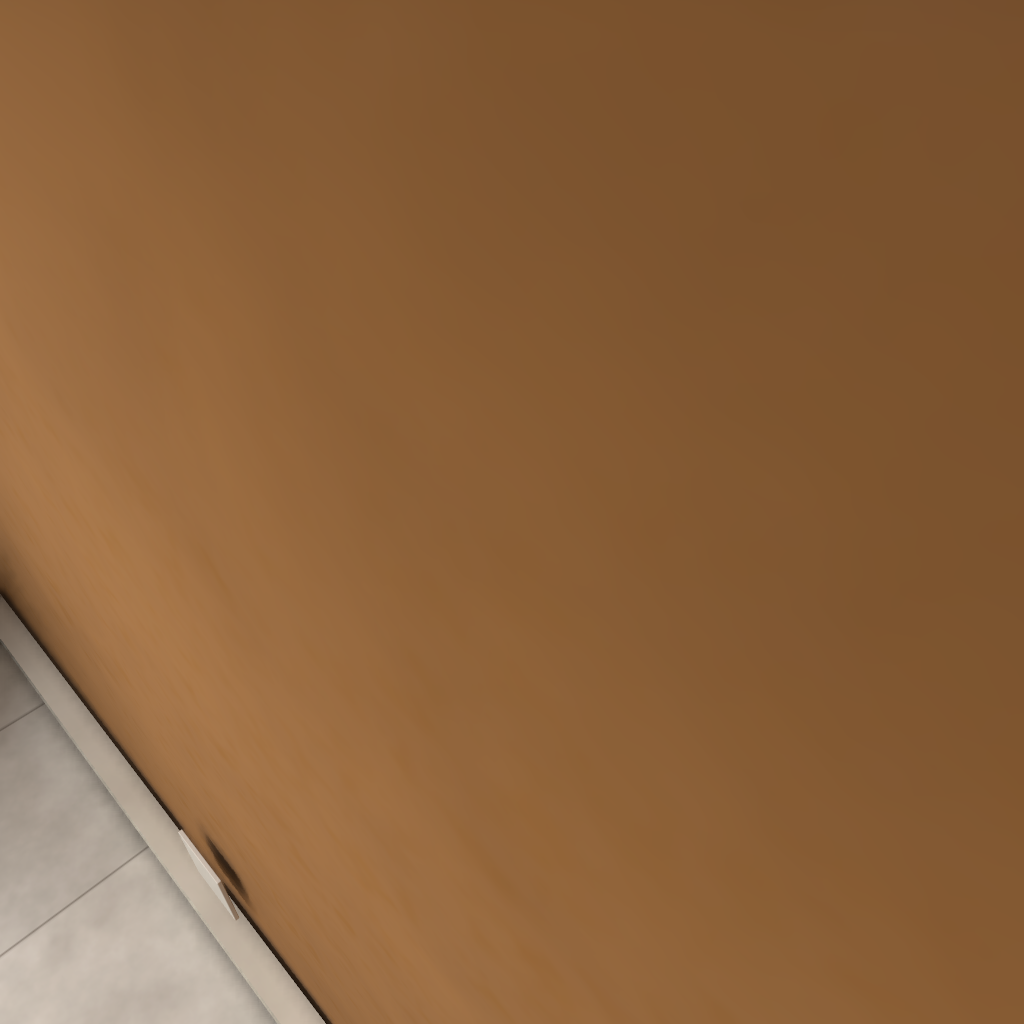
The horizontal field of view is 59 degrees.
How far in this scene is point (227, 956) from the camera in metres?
2.160

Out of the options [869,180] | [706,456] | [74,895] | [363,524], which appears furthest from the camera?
[74,895]

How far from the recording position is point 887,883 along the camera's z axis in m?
0.287

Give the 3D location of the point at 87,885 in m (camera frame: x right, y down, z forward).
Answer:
(-1.075, 0.945, 2.265)

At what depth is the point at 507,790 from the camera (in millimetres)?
489

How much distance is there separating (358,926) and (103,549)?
0.539 metres

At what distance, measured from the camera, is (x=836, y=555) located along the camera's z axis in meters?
0.234

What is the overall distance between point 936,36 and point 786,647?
16.5 cm

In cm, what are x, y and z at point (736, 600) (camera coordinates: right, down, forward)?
(6.8, 2.7, 27.1)

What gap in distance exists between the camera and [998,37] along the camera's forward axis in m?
0.150

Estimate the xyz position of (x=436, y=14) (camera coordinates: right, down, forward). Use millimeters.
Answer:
(-20, -134, 241)

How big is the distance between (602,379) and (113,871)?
97.44 inches

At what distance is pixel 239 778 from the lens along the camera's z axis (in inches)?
45.91

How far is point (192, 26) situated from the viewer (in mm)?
333

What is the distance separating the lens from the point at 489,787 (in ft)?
1.665

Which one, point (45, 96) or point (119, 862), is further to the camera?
point (119, 862)

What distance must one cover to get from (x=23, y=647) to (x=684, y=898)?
8.785ft

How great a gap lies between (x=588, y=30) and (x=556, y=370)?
0.098 meters

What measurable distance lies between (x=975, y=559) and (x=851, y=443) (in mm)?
38

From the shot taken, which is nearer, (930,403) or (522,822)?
(930,403)

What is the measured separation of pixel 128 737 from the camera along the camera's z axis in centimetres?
208.6

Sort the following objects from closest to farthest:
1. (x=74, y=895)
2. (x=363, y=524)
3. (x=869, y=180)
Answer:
(x=869, y=180) → (x=363, y=524) → (x=74, y=895)
